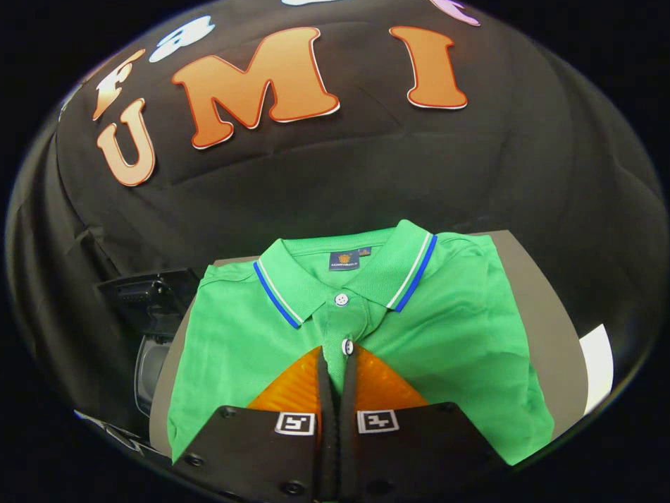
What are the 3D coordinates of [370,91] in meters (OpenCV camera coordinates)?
(0.081, -0.426, 0.390)

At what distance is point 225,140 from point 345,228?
17.82 inches

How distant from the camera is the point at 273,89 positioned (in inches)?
14.88

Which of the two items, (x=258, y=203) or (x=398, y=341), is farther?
(x=258, y=203)

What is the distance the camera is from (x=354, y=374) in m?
0.103

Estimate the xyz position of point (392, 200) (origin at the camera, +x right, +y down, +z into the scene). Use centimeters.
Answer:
(16.1, -16.6, 60.8)

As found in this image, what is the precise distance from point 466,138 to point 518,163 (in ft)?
0.731

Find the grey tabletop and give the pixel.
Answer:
(535, 307)

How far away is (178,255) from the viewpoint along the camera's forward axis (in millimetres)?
749

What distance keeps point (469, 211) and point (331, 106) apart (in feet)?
1.776

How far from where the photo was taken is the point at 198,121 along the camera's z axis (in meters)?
0.405

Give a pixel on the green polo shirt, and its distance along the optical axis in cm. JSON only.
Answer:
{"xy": [373, 328], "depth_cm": 15.2}

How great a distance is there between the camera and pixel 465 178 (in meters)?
0.548

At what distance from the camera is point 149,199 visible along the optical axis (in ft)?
1.842

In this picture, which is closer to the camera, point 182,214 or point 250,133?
point 250,133

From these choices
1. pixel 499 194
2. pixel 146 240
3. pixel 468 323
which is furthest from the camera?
pixel 146 240

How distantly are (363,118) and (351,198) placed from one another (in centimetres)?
25.2

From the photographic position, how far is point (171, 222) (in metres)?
0.638

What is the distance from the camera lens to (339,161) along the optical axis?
1.735ft
